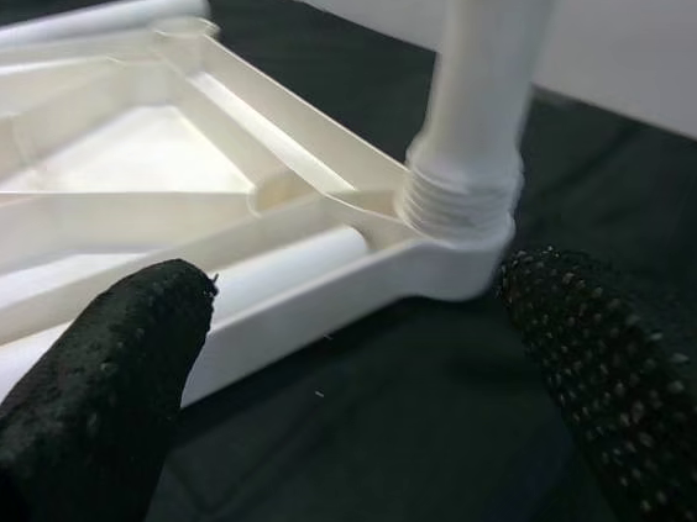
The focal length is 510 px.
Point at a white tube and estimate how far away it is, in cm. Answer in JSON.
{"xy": [460, 191], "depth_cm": 20.1}
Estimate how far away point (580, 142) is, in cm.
36.6
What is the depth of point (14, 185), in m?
0.276
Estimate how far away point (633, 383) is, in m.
0.065
